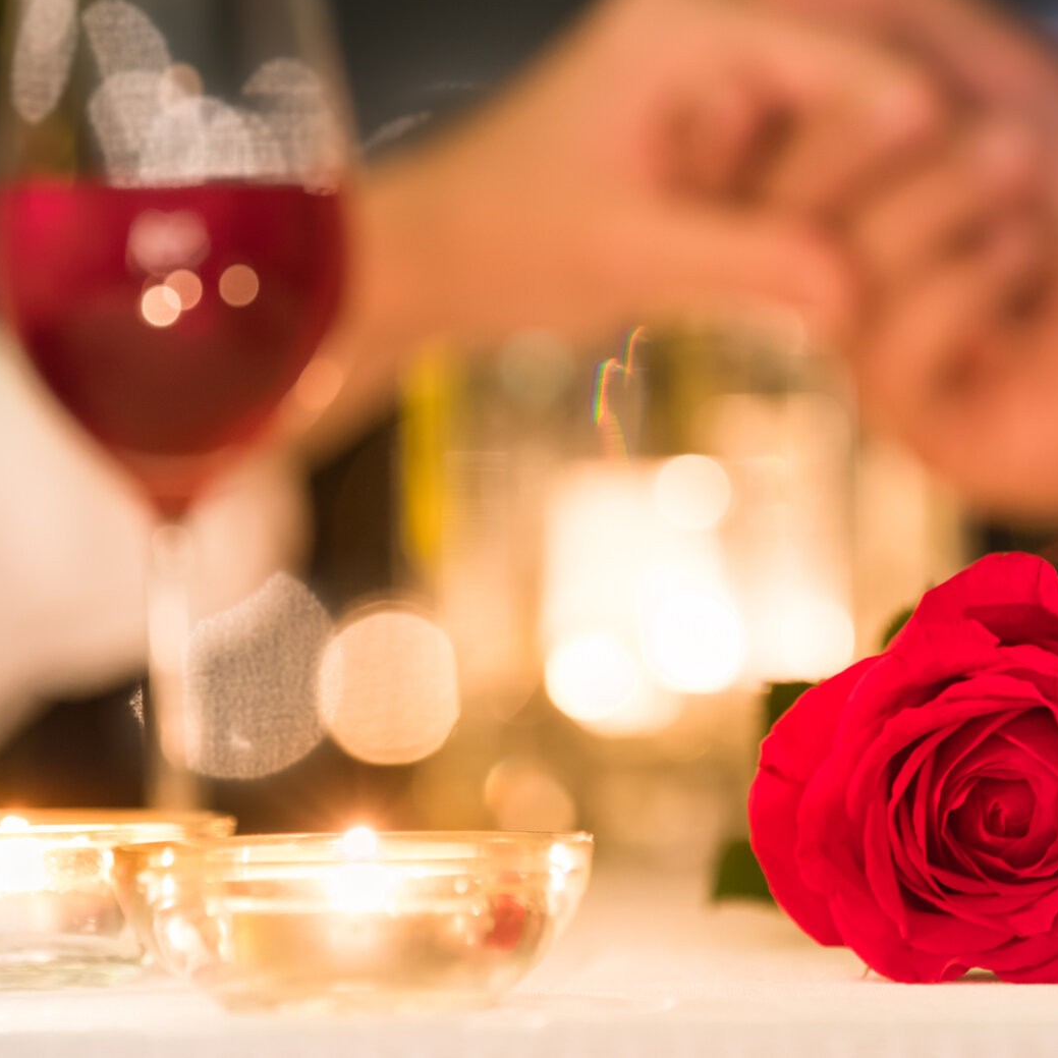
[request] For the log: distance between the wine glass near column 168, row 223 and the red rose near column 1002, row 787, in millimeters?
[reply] 237 millimeters
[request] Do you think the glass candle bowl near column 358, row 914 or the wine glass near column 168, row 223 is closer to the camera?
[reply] the glass candle bowl
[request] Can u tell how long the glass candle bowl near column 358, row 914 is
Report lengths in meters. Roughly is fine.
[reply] 0.07 meters
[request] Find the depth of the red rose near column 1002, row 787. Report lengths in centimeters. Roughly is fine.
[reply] 56 centimeters
